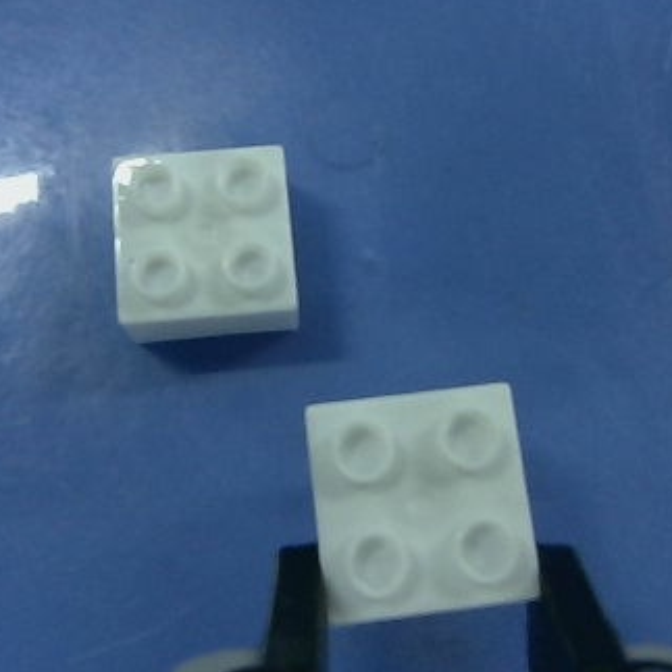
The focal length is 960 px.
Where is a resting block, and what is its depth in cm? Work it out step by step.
Position in the image: (204, 238)
Opposite edges: (194, 153), (210, 336)
Span in pixels = √((210 - 194)² + (336 - 153)²) = 184 px
True span ≈ 3.3 cm
Depth = focal length · true span / span in pixels = 960 · 3.3 / 184 = 17.2 cm
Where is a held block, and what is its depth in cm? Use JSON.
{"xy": [425, 502], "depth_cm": 14.3}
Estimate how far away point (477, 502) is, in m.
0.142
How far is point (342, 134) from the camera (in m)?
0.201
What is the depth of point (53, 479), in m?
0.179
